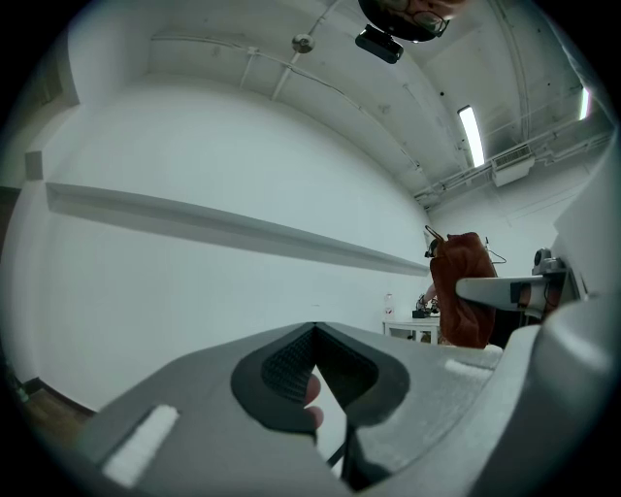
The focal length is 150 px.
How far is it from the spot at (357, 293) over to the spot at (428, 207)?
(A) 1.68 m
(B) 3.08 m
Answer: B
how far away is the spot at (194, 205) from the camera in this shot
(A) 0.61 m
(B) 0.36 m
Answer: A
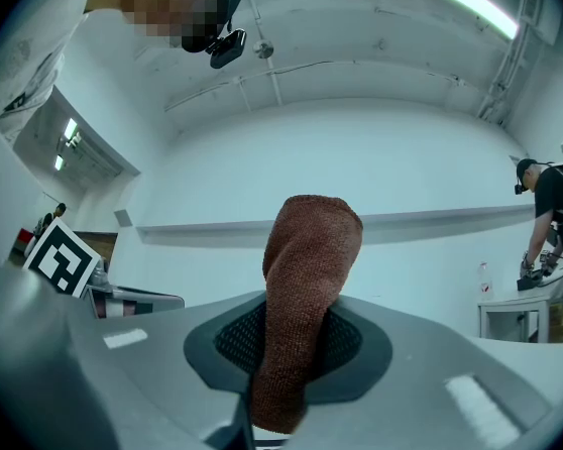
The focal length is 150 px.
How far is it from the spot at (342, 93) over to the spot at (316, 180)?
(A) 1.31 m
(B) 0.74 m
(C) 0.42 m
Answer: A
how far away is the spot at (219, 262) from the camera in this shot
(A) 1.08 m
(B) 0.61 m
(C) 1.92 m
(D) 0.34 m
Answer: A
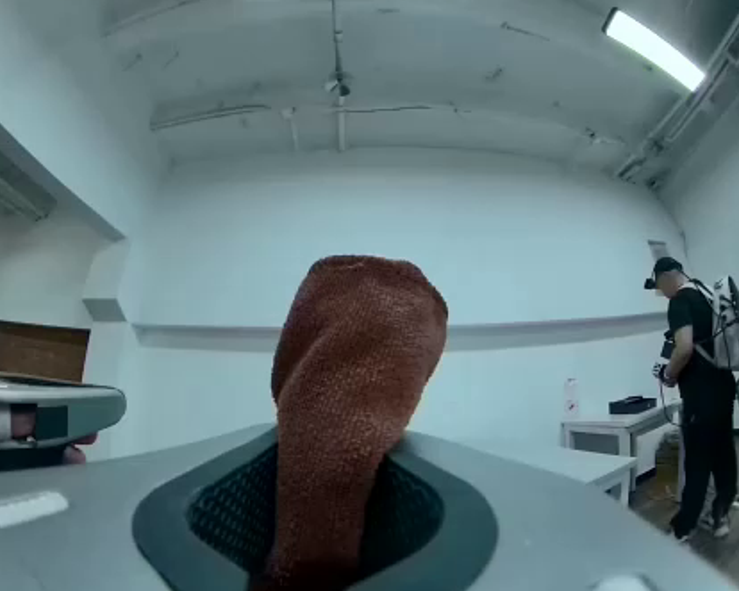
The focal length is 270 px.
How far is it from the spot at (306, 72) over to the spot at (509, 100)?
(A) 1.65 m
(B) 0.32 m
(C) 0.56 m
(D) 0.96 m
Answer: A
how far away is the spot at (495, 407) from the camera in this shot
(A) 1.61 m
(B) 2.44 m
Answer: A
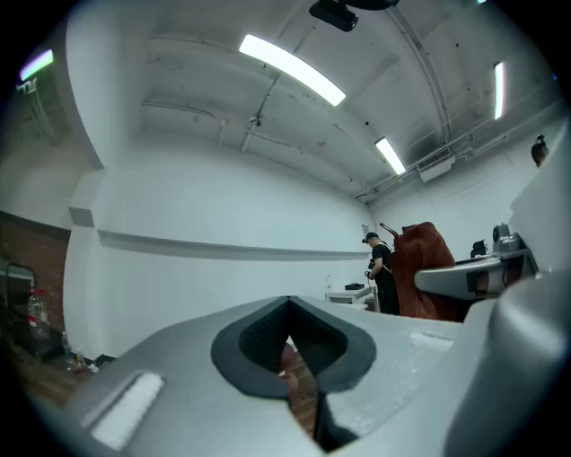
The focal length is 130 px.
How far is it from the spot at (259, 278) over to the spot at (266, 105)?
(A) 10.88 m
(B) 2.33 m
(C) 3.90 m
(D) 6.51 m
Answer: B
how far away is the spot at (266, 105) from the camera in this shot
(A) 1.49 m
(B) 2.64 m
Answer: A
